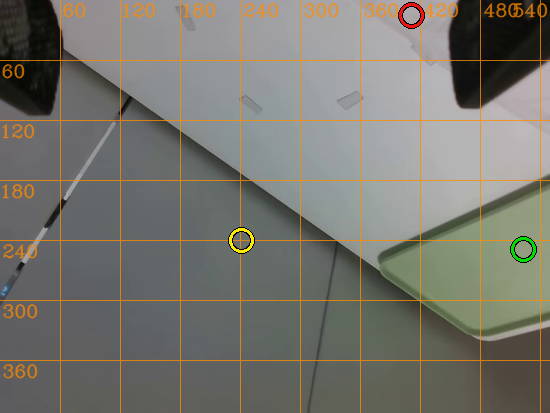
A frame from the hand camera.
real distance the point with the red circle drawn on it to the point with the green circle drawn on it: 349 mm
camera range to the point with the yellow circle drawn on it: 703 mm
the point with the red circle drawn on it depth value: 487 mm
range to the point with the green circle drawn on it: 665 mm
